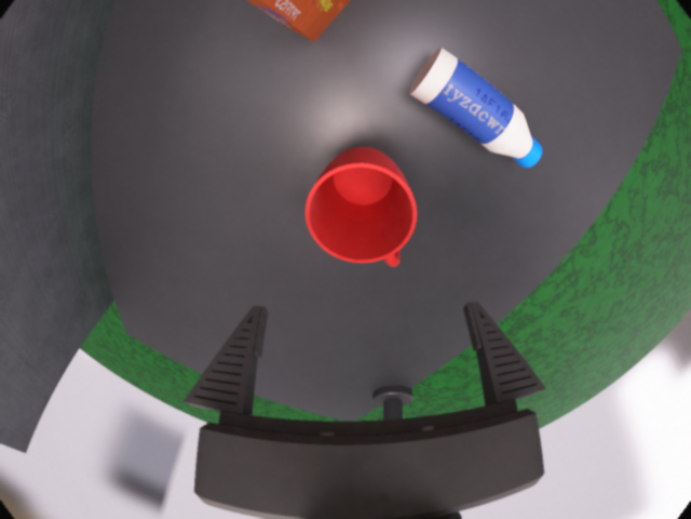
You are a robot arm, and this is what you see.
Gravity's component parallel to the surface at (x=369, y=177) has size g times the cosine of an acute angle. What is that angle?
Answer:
Approx. 90°.
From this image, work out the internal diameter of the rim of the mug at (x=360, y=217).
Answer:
Approx. 7.3 centimetres.
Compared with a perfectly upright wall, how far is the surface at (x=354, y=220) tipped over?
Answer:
Approx. 7°.
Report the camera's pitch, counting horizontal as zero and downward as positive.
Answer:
Approx. 53°.
